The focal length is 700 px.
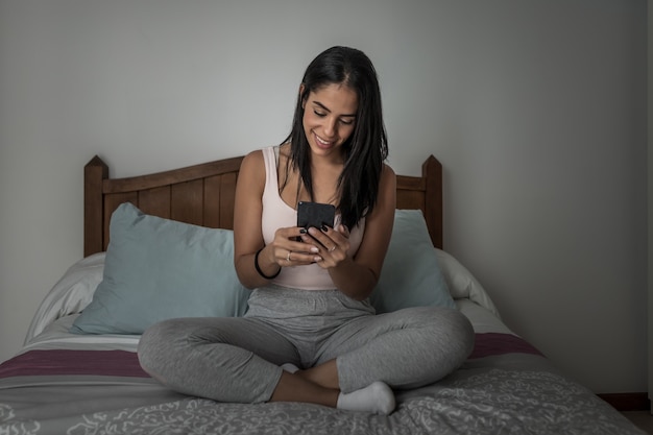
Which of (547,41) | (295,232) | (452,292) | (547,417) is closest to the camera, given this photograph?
(547,417)

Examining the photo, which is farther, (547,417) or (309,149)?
(309,149)

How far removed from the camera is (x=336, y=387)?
1.42 m

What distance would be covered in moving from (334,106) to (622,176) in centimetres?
175

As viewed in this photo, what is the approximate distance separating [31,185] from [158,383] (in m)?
1.44

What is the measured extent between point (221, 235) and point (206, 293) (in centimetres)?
24

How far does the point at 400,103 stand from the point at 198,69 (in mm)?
797

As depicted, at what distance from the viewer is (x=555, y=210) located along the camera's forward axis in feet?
9.54

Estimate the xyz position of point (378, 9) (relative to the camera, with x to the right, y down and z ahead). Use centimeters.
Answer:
(20, -82, 278)

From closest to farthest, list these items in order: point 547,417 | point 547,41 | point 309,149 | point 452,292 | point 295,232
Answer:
point 547,417
point 295,232
point 309,149
point 452,292
point 547,41

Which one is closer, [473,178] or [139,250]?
[139,250]

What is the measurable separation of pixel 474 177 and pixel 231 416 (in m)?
1.86

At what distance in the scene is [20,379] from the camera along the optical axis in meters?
1.50

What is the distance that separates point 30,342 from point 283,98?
1.30m

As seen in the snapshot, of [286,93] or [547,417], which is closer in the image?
[547,417]

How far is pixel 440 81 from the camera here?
2.82 m

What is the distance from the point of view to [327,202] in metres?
1.83

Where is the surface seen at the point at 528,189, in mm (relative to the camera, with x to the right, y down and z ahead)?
(830, -116, 2889)

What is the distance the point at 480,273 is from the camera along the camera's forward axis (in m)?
2.88

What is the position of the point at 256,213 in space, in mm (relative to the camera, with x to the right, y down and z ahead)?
(-177, -10, 1767)

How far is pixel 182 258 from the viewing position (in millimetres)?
2123

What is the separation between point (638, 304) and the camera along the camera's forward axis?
2.94 m

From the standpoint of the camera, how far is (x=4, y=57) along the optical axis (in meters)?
2.62
